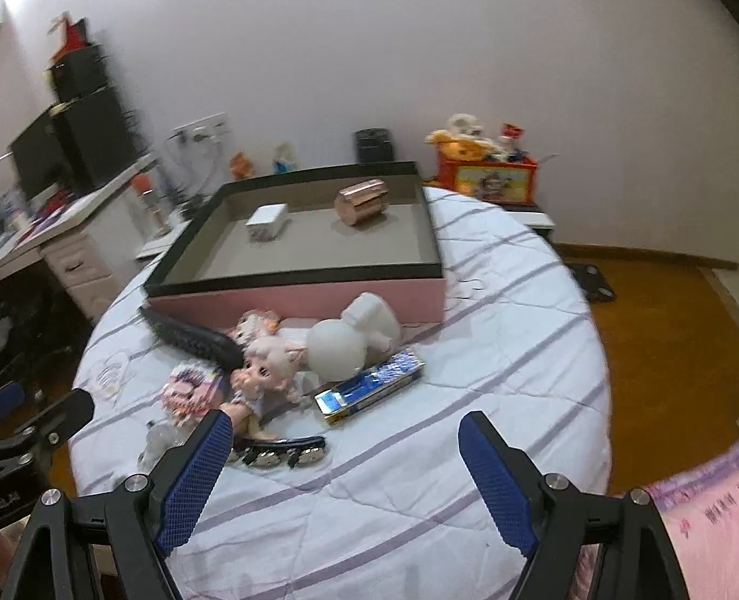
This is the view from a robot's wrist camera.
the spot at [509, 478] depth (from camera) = 7.3 centimetres
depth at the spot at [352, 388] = 22.4 centimetres
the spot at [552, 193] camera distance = 126.4 centimetres
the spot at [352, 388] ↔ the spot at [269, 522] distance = 10.7 centimetres
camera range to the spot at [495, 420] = 20.5 centimetres
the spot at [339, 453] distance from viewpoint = 19.9 centimetres
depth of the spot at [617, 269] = 140.6 centimetres
